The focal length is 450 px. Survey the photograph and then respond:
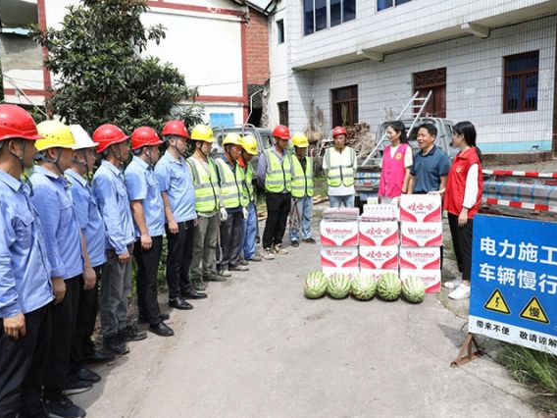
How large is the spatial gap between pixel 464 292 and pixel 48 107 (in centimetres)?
1042

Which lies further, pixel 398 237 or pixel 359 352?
pixel 398 237

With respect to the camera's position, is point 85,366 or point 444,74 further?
point 444,74

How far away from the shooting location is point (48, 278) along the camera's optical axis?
286cm

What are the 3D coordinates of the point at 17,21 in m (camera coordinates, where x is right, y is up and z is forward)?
(-10.69, 7.69, 18.50)

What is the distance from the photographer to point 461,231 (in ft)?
16.3

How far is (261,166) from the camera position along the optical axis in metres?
7.57

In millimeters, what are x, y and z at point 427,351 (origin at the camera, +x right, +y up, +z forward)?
(1288, -1236, 3877)

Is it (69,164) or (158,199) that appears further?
(158,199)

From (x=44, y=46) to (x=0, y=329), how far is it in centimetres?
1017

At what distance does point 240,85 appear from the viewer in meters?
16.4

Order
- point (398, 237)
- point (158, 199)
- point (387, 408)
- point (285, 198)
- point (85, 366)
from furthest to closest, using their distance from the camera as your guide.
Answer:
point (285, 198)
point (398, 237)
point (158, 199)
point (85, 366)
point (387, 408)

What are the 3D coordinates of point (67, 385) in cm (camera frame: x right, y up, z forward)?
(-164, -137, 350)

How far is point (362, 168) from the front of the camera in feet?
27.8

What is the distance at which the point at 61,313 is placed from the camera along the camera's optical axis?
3.19m

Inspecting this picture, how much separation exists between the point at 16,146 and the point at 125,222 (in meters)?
1.41

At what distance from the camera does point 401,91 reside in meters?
16.0

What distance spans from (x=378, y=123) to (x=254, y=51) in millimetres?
7954

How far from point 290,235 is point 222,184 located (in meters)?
2.34

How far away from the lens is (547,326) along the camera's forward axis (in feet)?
10.6

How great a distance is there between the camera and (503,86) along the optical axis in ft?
42.0

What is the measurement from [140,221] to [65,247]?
3.43ft

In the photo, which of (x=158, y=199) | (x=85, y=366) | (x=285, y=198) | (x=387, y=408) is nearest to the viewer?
(x=387, y=408)
